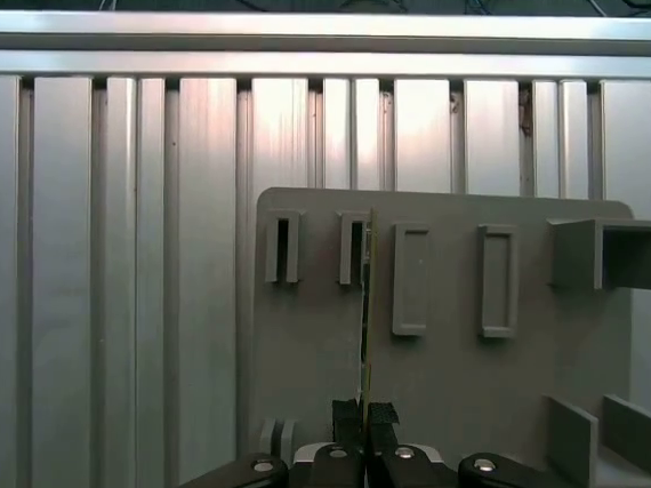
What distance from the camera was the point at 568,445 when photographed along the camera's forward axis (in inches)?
8.67

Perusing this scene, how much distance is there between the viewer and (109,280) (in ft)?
0.81

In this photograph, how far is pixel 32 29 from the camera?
9.82 inches

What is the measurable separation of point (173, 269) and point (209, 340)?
4.4 centimetres

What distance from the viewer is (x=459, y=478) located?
0.342 feet

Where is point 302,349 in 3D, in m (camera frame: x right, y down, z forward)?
(-0.012, 0.056, 0.240)

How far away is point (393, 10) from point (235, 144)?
1.03 meters

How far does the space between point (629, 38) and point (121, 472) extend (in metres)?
0.37

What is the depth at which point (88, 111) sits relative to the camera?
0.25 m

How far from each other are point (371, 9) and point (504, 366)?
1082 mm

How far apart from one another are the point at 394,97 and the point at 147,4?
1.10 m

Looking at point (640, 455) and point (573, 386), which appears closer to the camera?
point (640, 455)

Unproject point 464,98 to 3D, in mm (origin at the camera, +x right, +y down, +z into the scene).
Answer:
(79, -82, 255)

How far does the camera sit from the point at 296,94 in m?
0.25

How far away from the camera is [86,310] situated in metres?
0.25

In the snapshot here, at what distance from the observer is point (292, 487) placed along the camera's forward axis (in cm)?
10.0

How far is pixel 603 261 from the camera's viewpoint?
24.3 cm

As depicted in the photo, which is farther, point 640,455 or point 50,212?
point 50,212

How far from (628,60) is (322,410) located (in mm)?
261

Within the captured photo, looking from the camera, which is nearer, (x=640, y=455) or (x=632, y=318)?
(x=640, y=455)

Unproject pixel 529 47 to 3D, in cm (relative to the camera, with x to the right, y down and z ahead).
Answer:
(11.6, -11.2, 25.5)
